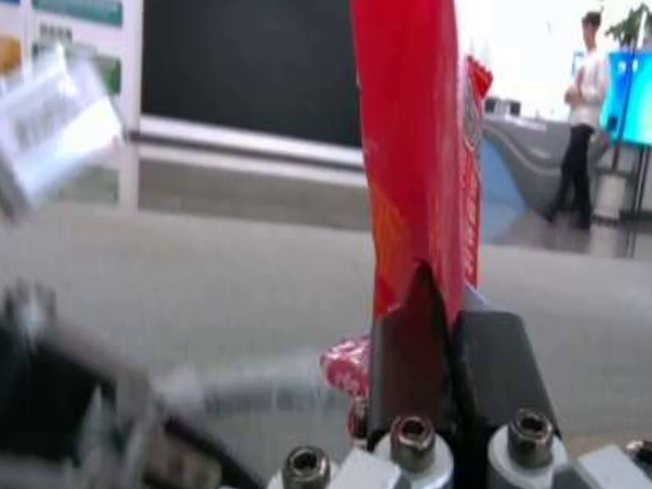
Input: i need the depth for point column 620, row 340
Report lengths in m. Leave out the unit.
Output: 1.733
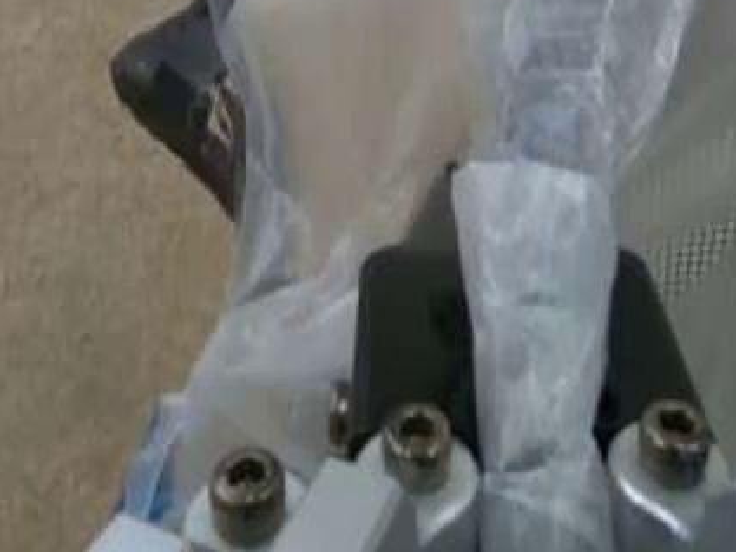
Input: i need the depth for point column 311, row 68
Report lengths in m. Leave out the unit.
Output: 0.176
